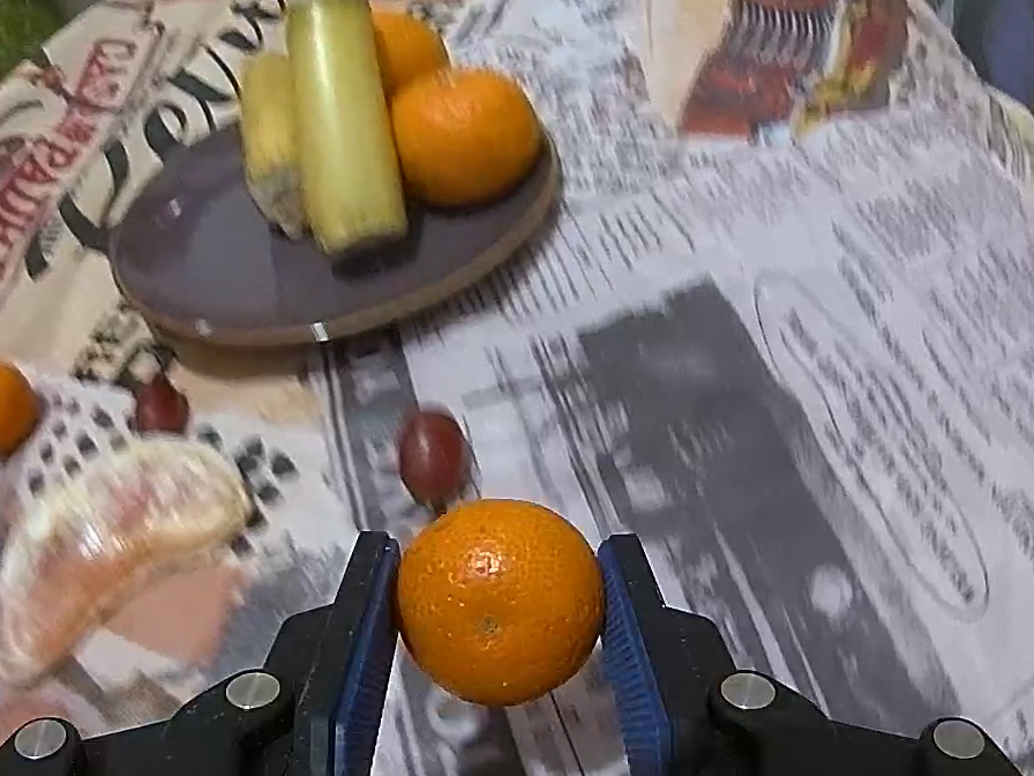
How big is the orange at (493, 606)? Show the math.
Actual size: about 3.5 cm
Endpoints: (420, 666), (582, 534)
Size in the image = sqrt((582 - 420)^2 + (666 - 534)^2) = 209 px
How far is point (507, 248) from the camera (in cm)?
24.9
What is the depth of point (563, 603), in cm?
11.0
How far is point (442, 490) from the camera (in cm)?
20.7
